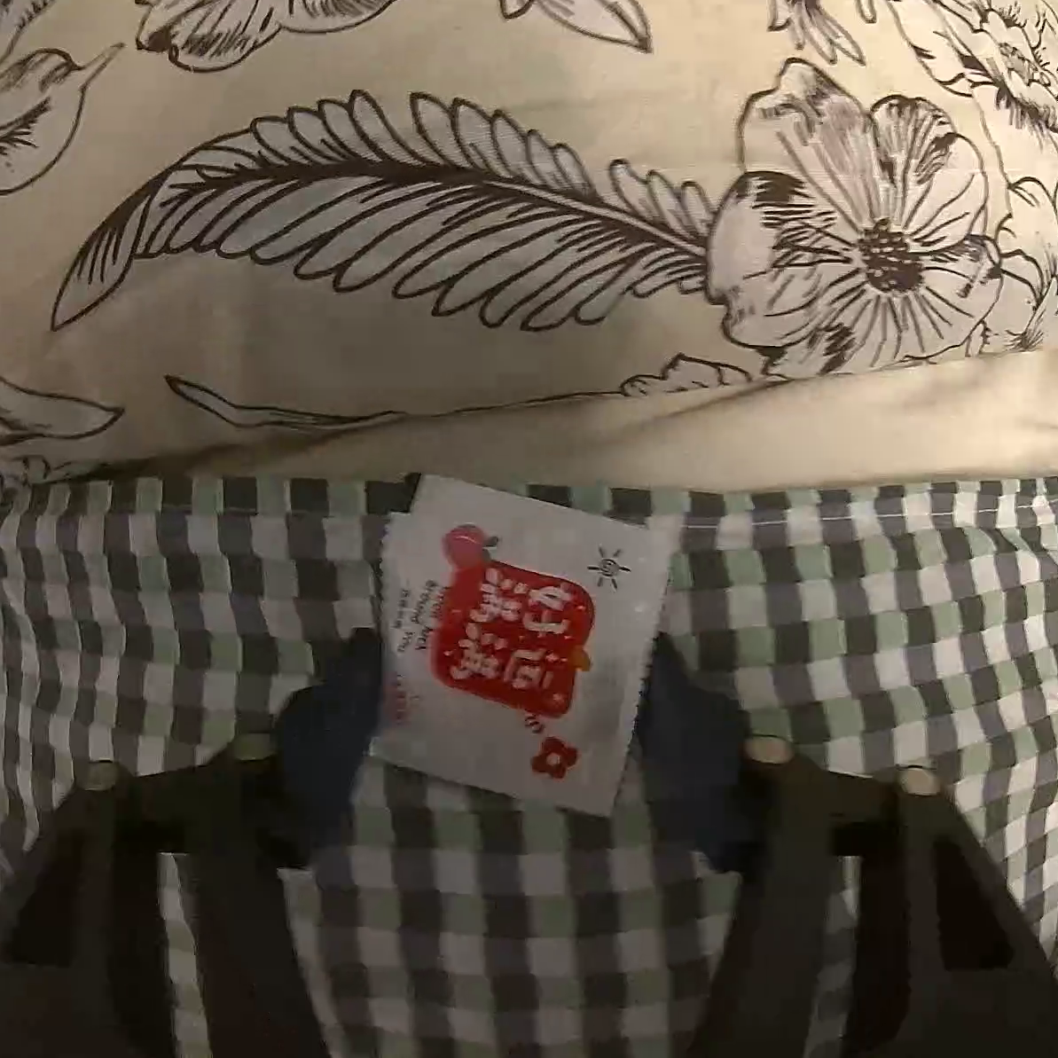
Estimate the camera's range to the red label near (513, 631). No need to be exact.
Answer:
about 0.11 metres
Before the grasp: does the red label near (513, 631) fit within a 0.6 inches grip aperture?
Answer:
no
